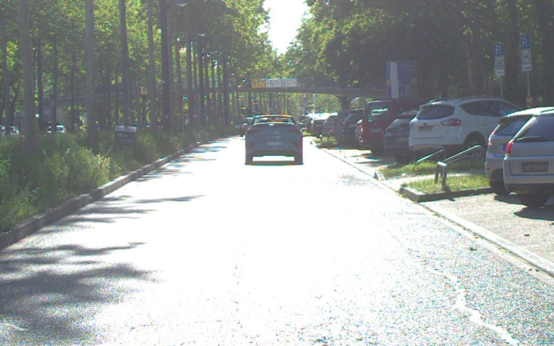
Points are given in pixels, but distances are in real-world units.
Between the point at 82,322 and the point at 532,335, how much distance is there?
3.24 meters

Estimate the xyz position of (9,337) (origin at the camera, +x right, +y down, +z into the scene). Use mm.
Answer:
(-1827, 1116, 11874)

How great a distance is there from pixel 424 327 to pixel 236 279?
3.81 m

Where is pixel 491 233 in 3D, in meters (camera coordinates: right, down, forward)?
(2.68, 0.74, 21.74)

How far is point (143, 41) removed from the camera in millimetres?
54290

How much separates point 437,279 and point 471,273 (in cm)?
70

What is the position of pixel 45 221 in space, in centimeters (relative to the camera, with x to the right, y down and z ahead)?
(-293, 62, 2199)

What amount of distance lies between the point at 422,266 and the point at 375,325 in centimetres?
478

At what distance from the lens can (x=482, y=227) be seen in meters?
22.8

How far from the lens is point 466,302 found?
13993 millimetres

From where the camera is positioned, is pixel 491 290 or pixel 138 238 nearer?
pixel 491 290

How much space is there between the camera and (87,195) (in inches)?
1113

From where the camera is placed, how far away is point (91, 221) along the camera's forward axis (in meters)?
24.2

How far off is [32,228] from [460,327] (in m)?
9.15

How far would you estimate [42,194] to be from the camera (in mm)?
22944

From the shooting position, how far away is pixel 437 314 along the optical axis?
43.7 ft

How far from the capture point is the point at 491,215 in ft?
81.1

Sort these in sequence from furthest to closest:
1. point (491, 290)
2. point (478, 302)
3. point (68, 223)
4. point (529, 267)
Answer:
point (68, 223) > point (529, 267) > point (491, 290) > point (478, 302)

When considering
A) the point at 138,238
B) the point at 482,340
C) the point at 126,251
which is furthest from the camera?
the point at 138,238

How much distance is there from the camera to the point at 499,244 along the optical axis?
797 inches

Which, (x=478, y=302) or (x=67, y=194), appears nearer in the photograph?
(x=478, y=302)

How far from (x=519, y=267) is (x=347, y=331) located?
5321 mm

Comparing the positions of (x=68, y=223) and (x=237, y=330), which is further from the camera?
(x=68, y=223)
